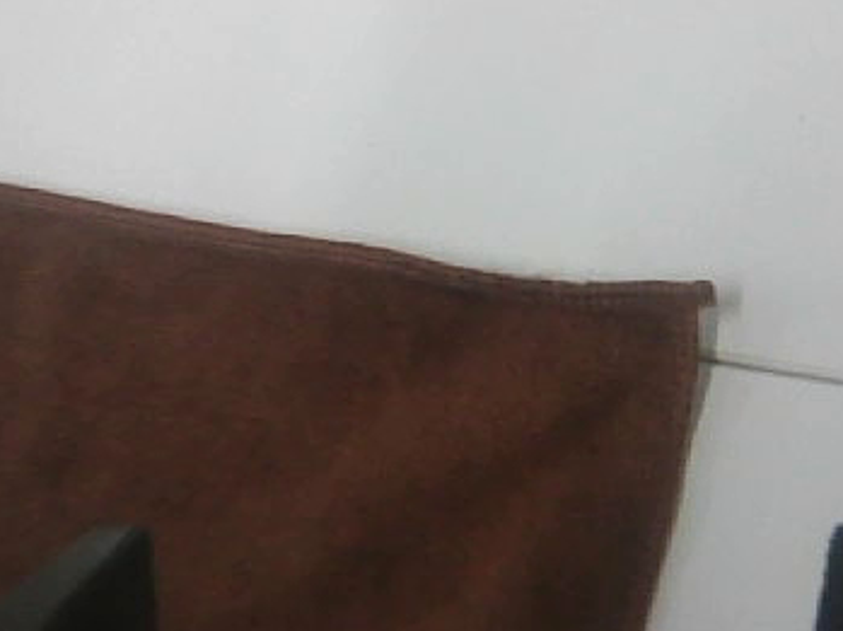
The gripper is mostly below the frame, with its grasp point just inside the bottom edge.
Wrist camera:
(1) Approach-axis distance from fingertips to the towel at pixel (196, 465), please.
Options: 18.5 centimetres | 11.2 centimetres | 50.8 centimetres | 30.7 centimetres
Solution: 11.2 centimetres
(2) How far must the arm move sideways so the gripper is aligned with the towel at pixel (196, 465)?
Options: right 5.5 centimetres | left 5.5 centimetres
Solution: left 5.5 centimetres
